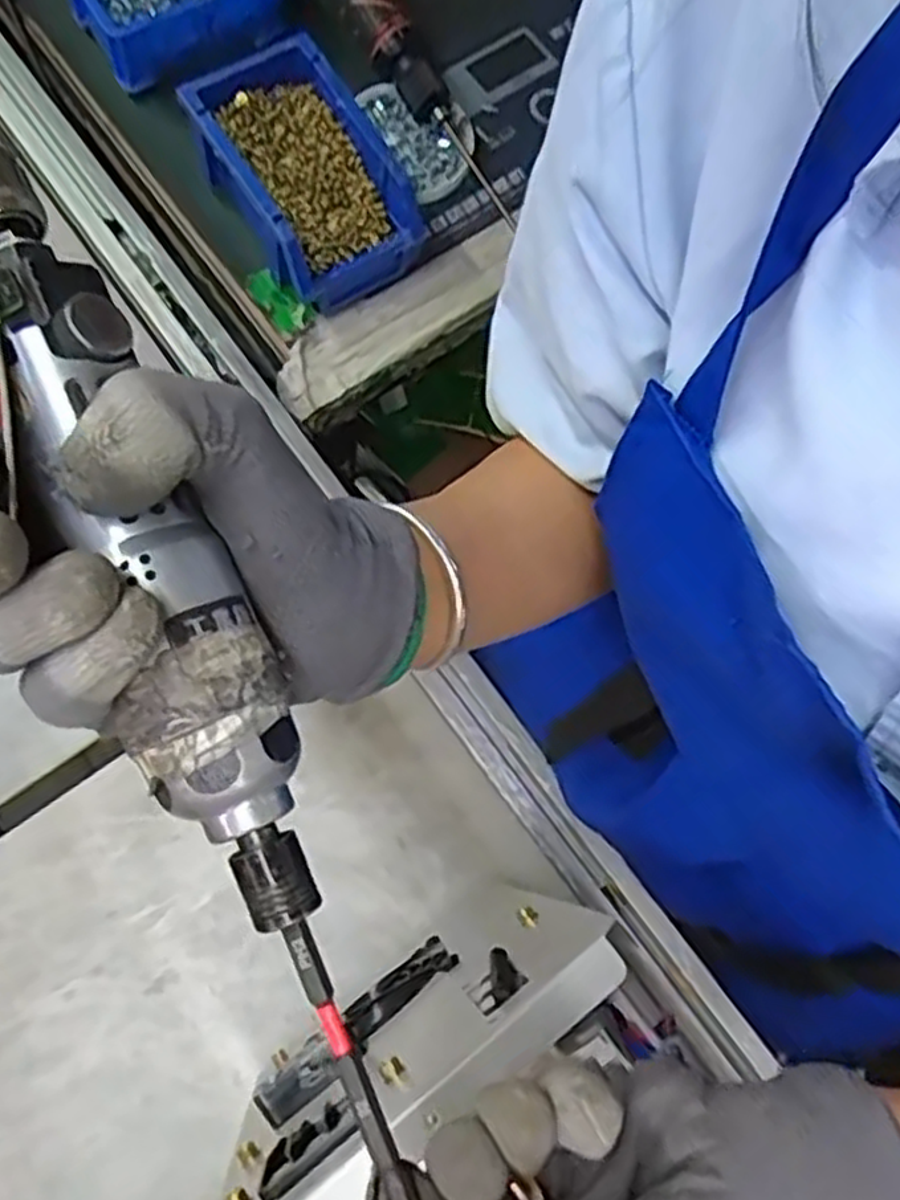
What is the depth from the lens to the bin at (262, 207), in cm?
63.6
